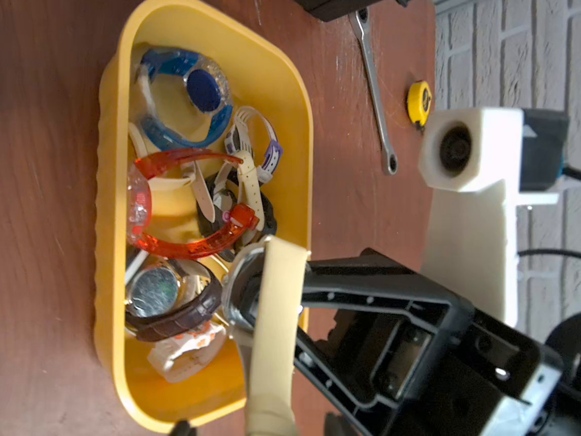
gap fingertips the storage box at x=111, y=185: 0.152 m.
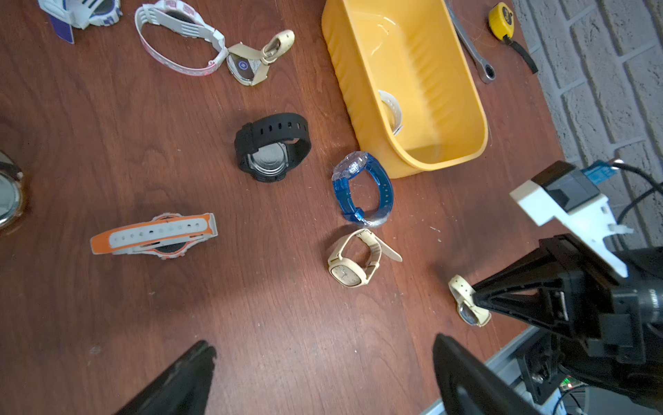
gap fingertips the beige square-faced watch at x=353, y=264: 0.125 m.
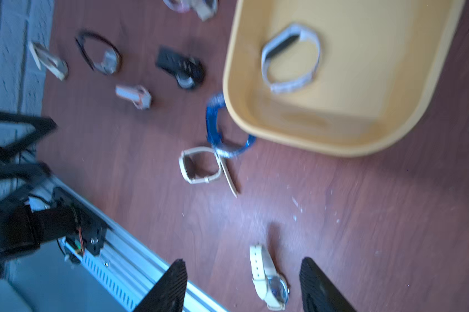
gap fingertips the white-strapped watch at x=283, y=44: 0.220 m.
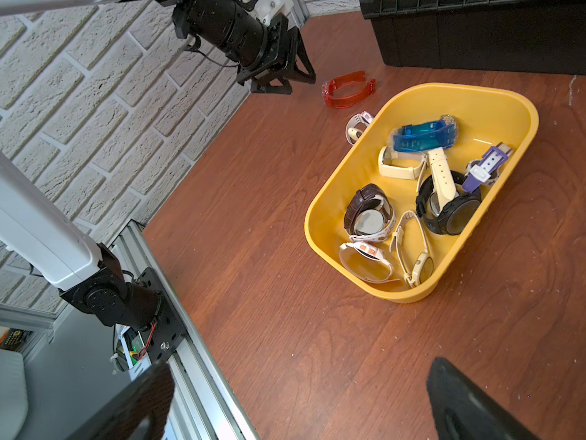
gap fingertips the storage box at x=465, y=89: 0.337 m.
